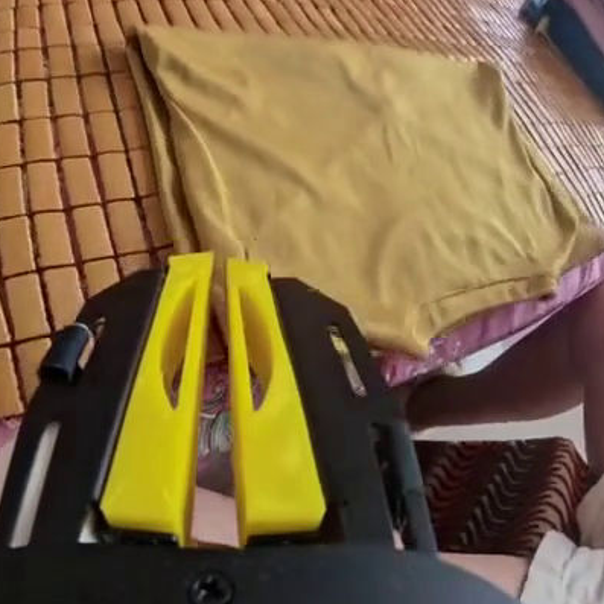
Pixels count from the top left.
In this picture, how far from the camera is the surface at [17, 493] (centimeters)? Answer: Somewhere near 5.8 cm.
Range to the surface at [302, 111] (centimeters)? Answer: The camera is 36.7 cm from the surface at [302, 111].
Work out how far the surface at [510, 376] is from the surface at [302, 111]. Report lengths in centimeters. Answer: The distance is about 53.1 cm.
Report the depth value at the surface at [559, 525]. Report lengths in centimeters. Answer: It's 33.1 cm away.
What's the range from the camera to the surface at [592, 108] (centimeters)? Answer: 70.5 cm or so.
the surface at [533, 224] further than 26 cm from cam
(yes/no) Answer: yes
